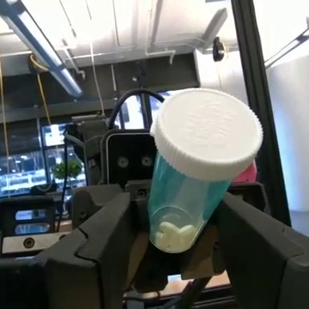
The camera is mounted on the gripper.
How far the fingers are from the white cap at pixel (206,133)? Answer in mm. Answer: 56
